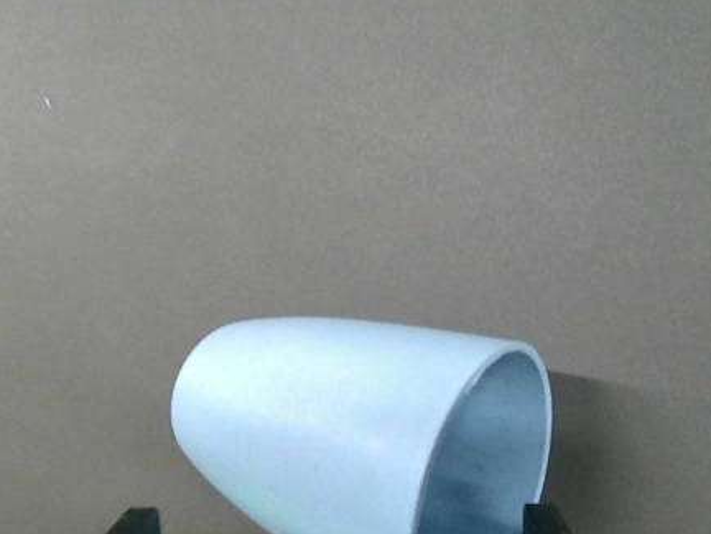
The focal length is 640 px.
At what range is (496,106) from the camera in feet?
0.702

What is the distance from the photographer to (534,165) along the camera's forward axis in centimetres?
20.5

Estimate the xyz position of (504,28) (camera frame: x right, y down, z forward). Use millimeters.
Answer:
(50, -79, 215)

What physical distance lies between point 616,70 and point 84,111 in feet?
0.866

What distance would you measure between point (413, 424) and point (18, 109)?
33.2cm

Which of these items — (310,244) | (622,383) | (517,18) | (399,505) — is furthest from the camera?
(310,244)

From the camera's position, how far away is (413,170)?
230mm

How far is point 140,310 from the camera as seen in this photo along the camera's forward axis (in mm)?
304

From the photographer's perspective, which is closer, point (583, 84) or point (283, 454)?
point (283, 454)

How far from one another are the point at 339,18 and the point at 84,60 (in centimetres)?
16.2

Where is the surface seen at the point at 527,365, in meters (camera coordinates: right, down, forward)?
(0.046, 0.026, 0.168)

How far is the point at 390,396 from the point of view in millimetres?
151

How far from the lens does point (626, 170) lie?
189 millimetres

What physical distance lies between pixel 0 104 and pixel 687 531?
0.404 metres

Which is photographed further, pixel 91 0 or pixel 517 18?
pixel 91 0

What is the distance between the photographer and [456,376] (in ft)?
0.484

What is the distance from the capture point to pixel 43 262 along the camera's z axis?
349 mm

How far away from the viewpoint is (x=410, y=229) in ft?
0.748

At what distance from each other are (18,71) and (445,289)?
0.297 m

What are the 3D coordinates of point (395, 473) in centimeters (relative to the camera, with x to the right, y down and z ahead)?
(0.9, 4.6, 14.0)

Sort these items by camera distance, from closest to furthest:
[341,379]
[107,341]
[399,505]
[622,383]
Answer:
[399,505], [341,379], [622,383], [107,341]

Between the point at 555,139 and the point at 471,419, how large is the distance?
92 mm

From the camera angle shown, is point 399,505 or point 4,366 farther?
point 4,366
